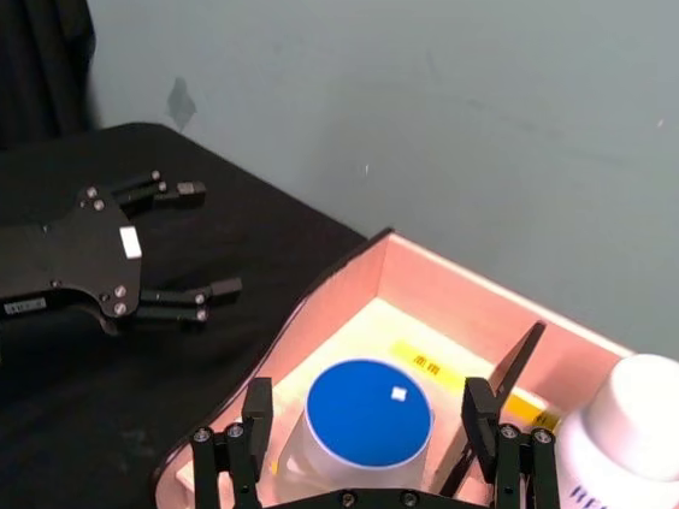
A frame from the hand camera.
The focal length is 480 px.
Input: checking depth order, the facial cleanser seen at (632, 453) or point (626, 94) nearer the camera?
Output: the facial cleanser seen at (632, 453)
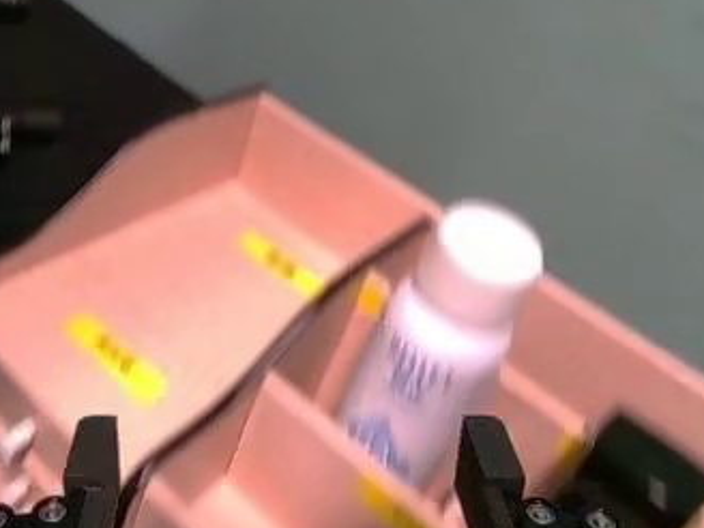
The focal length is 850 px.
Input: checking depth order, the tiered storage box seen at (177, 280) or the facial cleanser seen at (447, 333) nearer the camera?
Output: the facial cleanser
